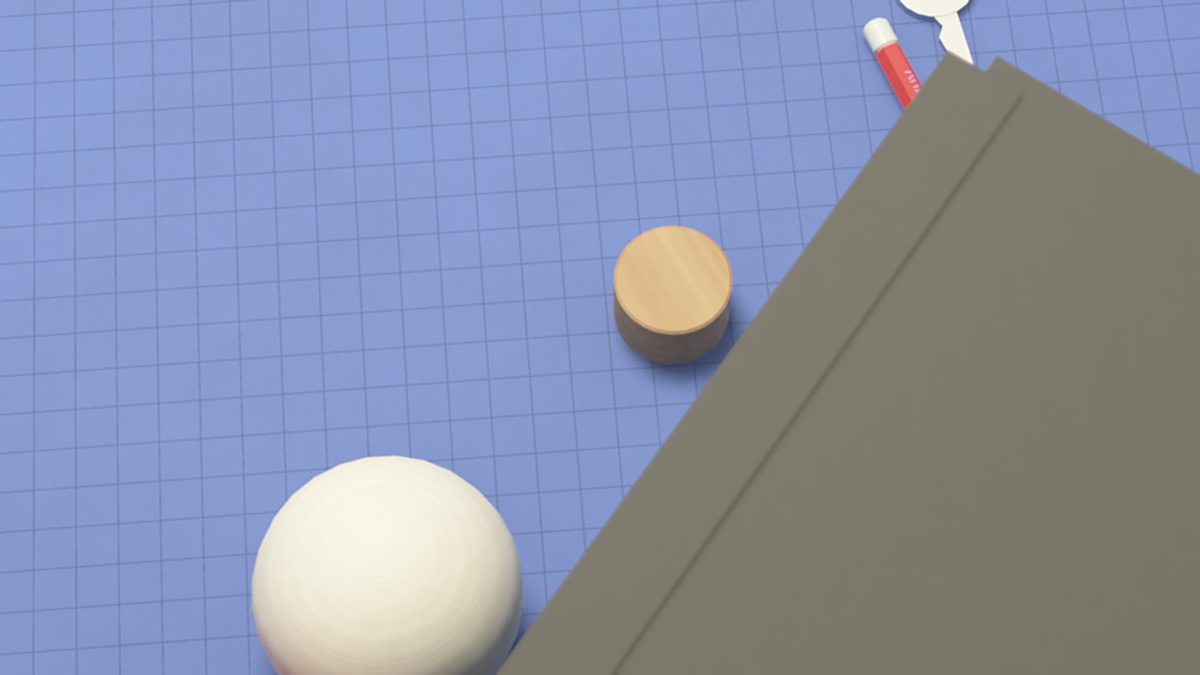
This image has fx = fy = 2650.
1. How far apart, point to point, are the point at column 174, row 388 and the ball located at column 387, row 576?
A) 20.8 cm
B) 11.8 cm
B
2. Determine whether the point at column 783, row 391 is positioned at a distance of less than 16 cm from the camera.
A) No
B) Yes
A
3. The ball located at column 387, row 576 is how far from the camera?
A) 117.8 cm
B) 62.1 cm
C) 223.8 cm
B
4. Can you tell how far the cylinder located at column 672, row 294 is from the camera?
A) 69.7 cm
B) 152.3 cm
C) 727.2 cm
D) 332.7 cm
A
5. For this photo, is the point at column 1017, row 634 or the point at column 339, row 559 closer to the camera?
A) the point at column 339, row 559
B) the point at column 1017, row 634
B
